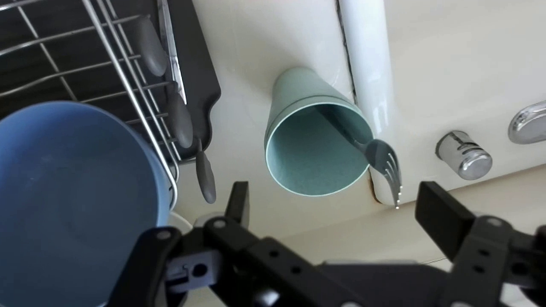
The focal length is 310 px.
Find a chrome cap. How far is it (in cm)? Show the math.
Location: (464, 157)
Opposite edges: (452, 169), (475, 143)
Span in the image = √((475 − 452)² + (169 − 143)²) = 35 px
Real span ≈ 4.0 cm
Depth = focal length × real span ÷ span in the image = 310 × 4.0 ÷ 35 = 35.4 cm
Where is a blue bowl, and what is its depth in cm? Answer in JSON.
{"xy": [77, 192], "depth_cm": 30.8}
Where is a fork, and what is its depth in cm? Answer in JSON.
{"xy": [379, 155], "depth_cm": 24.0}
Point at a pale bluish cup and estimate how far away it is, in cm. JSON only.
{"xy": [318, 157], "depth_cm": 30.2}
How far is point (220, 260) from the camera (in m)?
0.111
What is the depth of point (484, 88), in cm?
38.3
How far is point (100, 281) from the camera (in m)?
0.274
